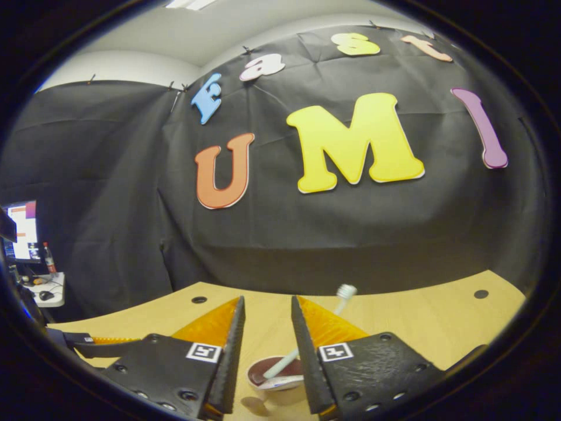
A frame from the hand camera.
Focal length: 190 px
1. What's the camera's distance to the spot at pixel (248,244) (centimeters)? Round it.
56 cm
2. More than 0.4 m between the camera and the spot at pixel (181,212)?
yep
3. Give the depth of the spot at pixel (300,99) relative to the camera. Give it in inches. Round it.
21 in
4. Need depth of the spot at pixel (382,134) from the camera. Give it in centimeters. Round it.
40 cm
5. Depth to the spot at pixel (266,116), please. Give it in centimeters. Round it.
60 cm
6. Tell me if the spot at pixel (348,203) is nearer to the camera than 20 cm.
nope
